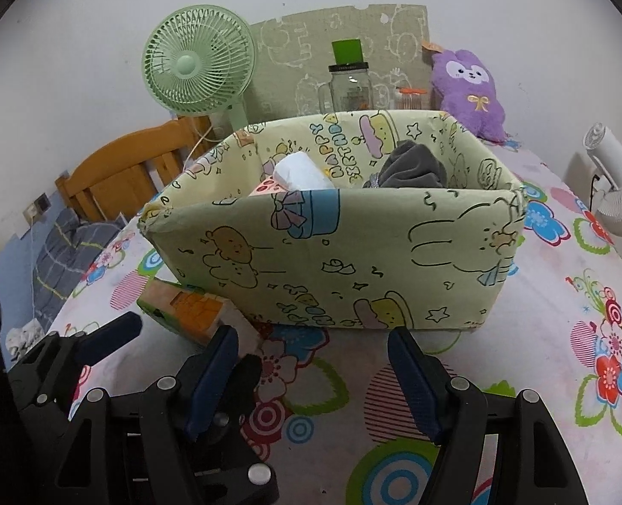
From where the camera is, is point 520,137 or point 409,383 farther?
point 520,137

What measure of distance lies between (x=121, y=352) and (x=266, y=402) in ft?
0.483

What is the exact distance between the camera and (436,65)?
0.382 metres

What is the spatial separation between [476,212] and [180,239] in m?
0.133

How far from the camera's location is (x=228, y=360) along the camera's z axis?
0.101m

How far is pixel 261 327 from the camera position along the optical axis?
0.570 feet

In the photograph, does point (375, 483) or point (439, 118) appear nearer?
point (375, 483)

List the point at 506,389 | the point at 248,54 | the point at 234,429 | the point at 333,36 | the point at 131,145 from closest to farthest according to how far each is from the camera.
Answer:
the point at 234,429
the point at 506,389
the point at 248,54
the point at 333,36
the point at 131,145

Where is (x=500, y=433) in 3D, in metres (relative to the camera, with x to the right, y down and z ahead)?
(0.063, 0.059, 0.054)

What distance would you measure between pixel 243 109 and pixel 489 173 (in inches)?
19.65

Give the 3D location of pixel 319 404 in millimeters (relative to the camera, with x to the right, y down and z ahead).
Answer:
(5, 84, 129)

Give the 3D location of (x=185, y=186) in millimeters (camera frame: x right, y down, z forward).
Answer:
(-83, -45, 158)

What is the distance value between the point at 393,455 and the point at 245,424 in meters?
0.084

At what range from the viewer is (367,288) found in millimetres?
126

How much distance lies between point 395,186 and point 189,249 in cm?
11.7

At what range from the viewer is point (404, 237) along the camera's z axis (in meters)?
0.101

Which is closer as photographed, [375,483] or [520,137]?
[375,483]

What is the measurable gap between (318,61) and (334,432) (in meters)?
0.631

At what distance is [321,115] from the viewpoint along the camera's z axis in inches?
8.32

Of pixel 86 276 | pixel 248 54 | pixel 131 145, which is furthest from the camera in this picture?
pixel 131 145

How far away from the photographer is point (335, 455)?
0.105 meters

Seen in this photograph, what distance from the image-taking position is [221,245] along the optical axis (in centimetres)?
12.1

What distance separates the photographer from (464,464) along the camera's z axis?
3.9 cm
